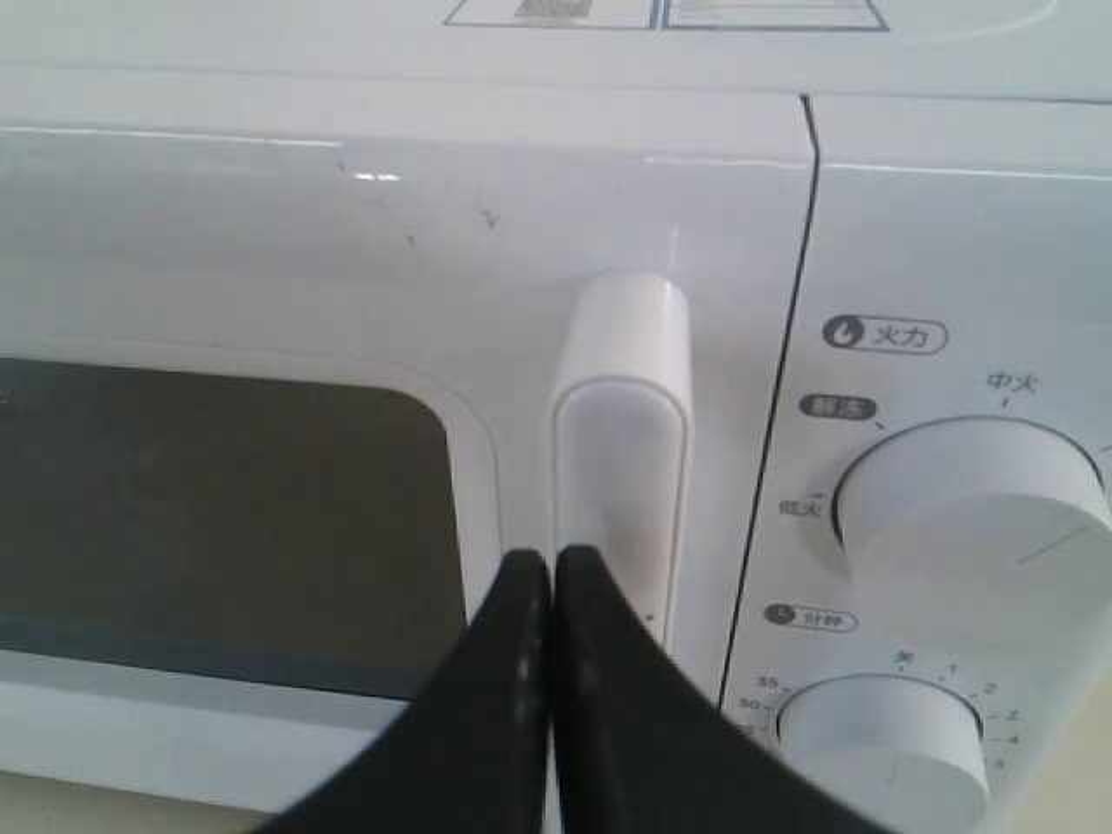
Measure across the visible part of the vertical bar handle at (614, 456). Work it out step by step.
Real span ≈ 2.1 cm
Opposite edges: (551, 452), (686, 461)
Apparent span = √((686 − 551)² + (461 − 452)²) = 135 px
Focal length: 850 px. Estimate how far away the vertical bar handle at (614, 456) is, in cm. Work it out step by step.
Distance from the camera = focal length × real span ÷ apparent span = 850 × 2.1 ÷ 135 = 13.2 cm
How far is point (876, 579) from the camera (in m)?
0.161
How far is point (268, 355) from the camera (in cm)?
16.8
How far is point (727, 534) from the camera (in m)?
0.178
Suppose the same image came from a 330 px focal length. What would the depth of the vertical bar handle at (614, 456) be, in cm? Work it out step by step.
Distance from the camera = focal length × real span ÷ apparent span = 330 × 2.1 ÷ 135 = 5.1 cm
